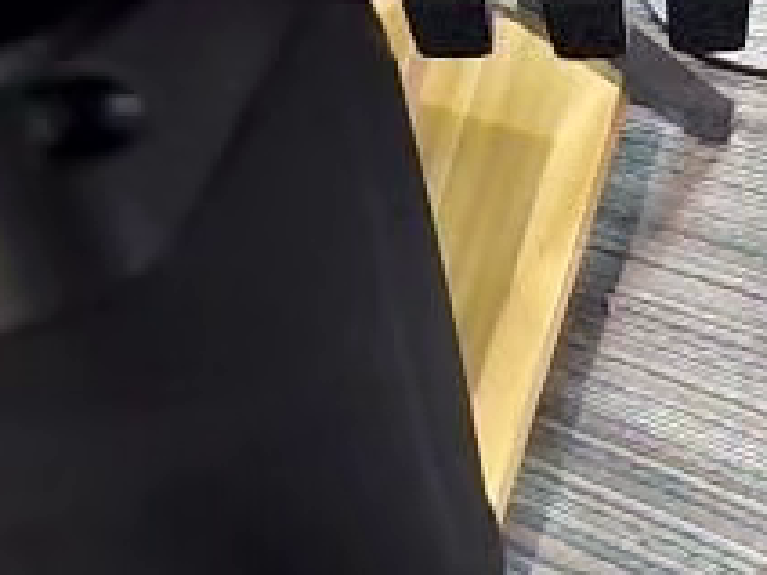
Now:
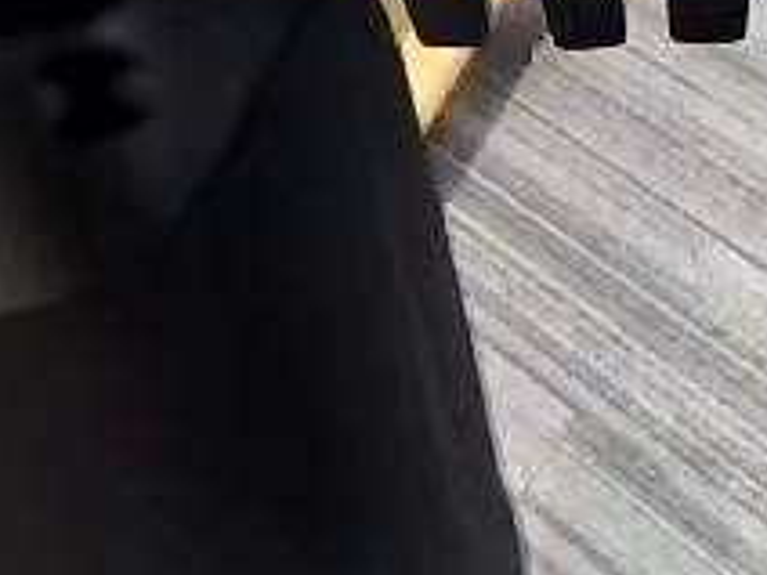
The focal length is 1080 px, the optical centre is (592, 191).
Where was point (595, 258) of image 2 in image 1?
[728, 493]
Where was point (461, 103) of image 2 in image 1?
[554, 369]
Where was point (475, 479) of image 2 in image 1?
on the gripper
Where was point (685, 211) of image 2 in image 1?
out of view
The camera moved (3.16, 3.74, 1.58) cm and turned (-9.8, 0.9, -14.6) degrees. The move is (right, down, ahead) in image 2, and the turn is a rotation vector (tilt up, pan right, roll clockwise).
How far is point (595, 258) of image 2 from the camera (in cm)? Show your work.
Same point in image 1: (728, 493)
Lens distortion: small
With the camera's turn undone = (728, 493) rotated by (9.8, -0.9, 14.6) degrees = (652, 324)
Parallax in y = 324 - 258 = 66 px
Pixels from centre = 324 - 191 = 133 px
Depth = (focal length * move down - pixels from centre * move ahead) / parallax = (1080 * 3.74 - 133 * 1.58) / 66 = (4039.2 - 210.14) / 66 = 3829.06 / 66 = 58.0 cm
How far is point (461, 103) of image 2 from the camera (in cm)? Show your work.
Same point in image 1: (554, 369)
Lens distortion: small
With the camera's turn undone = (554, 369) rotated by (9.8, -0.9, 14.6) degrees = (518, 167)
Parallax in y = 167 - 103 = 64 px
Pixels from centre = 167 - 191 = -24 px
Depth = (focal length * move down - pixels from centre * move ahead) / parallax = (1080 * 3.74 - (-24) * 1.58) / 64 = (4039.2 - (-37.92)) / 64 = 4077.12 / 64 = 63.7 cm
